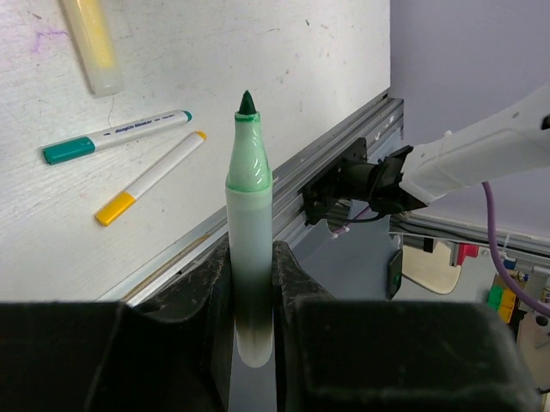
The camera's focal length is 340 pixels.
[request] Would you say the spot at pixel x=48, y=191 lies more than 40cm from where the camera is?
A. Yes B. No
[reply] B.
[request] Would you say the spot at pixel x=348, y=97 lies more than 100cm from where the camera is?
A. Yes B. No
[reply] B.
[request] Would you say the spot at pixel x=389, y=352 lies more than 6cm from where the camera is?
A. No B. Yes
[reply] A.
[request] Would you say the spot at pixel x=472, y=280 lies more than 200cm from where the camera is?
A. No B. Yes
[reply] B.
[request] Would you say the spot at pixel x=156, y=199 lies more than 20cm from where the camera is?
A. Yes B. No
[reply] A.
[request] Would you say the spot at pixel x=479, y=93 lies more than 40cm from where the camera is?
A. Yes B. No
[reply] A.
